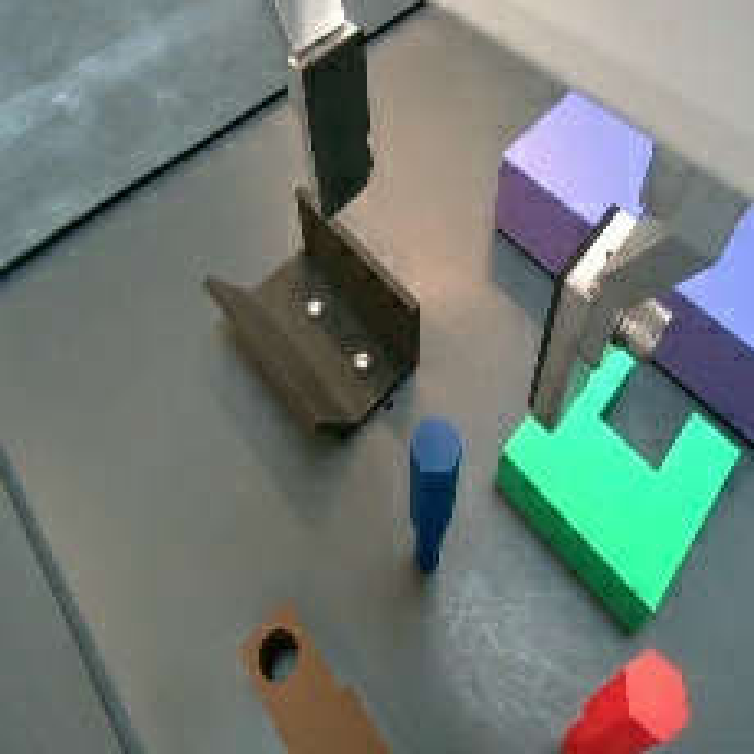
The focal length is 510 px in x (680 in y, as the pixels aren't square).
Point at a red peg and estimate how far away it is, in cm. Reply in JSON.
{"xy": [644, 706], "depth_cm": 17.3}
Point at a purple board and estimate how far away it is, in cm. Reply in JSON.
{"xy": [752, 336], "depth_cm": 30.2}
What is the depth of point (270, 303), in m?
0.374
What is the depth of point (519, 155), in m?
0.374
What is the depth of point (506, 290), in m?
0.390
